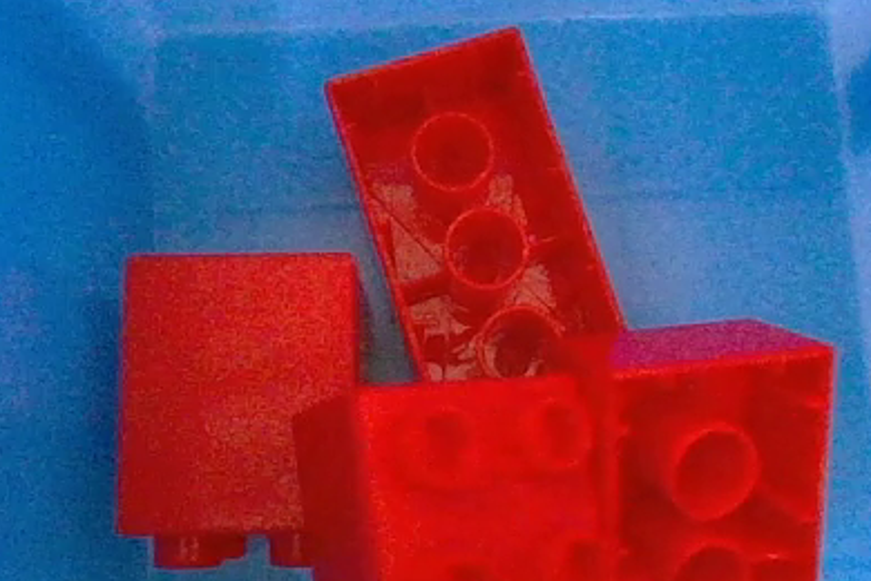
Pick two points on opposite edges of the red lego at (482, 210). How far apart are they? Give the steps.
True size ≈ 3.2 cm
Edges: (375, 245), (573, 181)
Apparent size = sqrt((573 - 375)^2 + (245 - 181)^2) = 208 px
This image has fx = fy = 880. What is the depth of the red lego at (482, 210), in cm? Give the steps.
Distance = focal length * true size / apparent size = 880 * 3.2 / 208 = 13.5 cm
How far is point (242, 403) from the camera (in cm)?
11.7
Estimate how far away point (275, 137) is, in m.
0.155
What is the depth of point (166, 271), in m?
0.120
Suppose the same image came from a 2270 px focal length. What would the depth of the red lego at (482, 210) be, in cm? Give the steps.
Distance = focal length * true size / apparent size = 2270 * 3.2 / 208 = 34.9 cm
